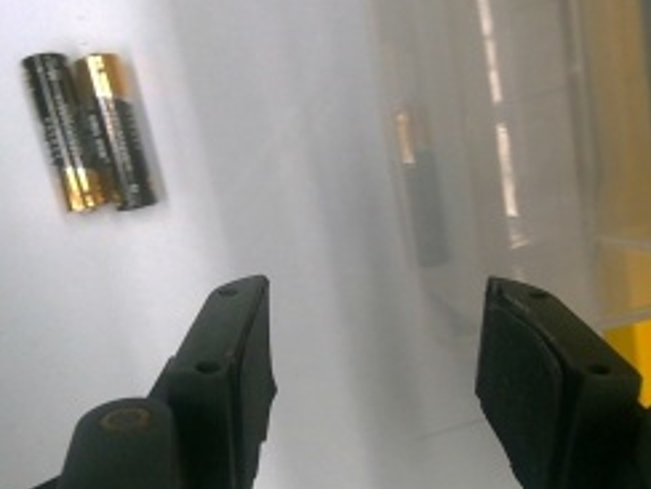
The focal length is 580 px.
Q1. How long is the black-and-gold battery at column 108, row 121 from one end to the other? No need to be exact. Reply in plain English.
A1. Maybe 5 cm.

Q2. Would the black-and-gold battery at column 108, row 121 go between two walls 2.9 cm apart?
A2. yes

